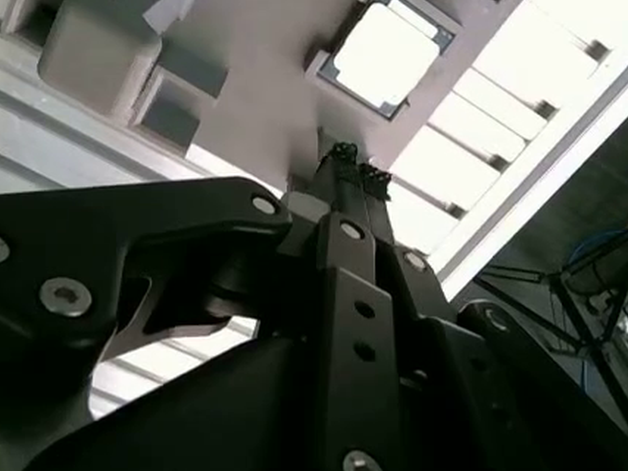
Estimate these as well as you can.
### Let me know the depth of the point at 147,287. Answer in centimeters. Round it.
The depth is 10 centimeters.

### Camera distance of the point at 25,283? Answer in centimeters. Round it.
Roughly 7 centimeters.

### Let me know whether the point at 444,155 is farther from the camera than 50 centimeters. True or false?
False

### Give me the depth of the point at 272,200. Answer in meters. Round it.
Looks like 0.12 meters.

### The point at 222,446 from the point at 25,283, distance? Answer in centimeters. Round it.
Estimated: 3 centimeters.

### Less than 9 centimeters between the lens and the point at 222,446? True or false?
True

